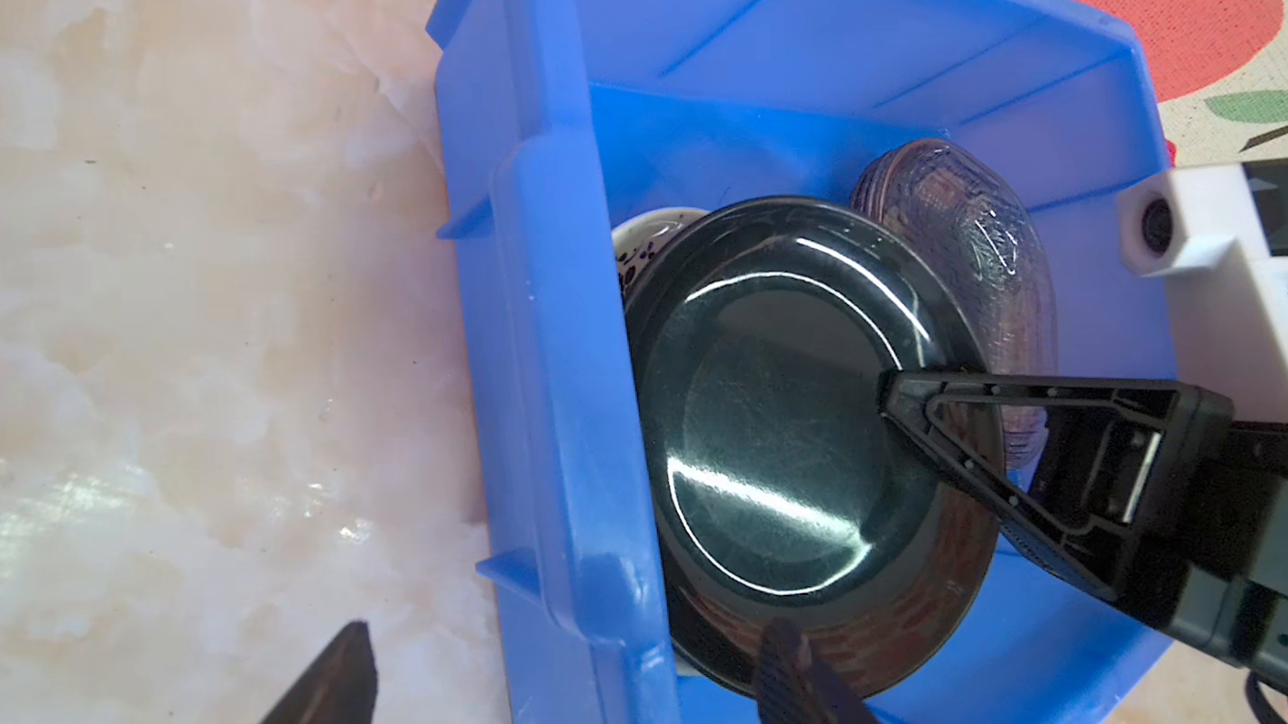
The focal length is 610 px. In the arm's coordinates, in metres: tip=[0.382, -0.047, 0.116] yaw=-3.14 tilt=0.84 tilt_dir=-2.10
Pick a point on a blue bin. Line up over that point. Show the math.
Blue bin: pixel (700, 36)
Where the gripper would land: (392, 557)
Gap right in the image ≈ 0.094 m
Gap up in the image ≈ 0.172 m
Image right, in the arm's axes = (cos(yaw), sin(yaw)) = (cos(-3.14), sin(-3.14)) = (-1.000, -0.002)
Image up, in the arm's axes = (-sin(yaw), cos(yaw)) = (0.002, -1.000)
Move = gap right × image right + gap up × image up = 0.094 × (-1.000, -0.002) + 0.172 × (0.002, -1.000) = (-0.094, -0.172) m
New position = tip + move = (0.382, -0.047) + (-0.094, -0.172) = (0.288, -0.219) m
Distance to move = √((-0.094)² + (-0.172)²) = 0.196 m
Lined up before the move (within 0.02 m)? 0.196 ≥ 0.02, so no
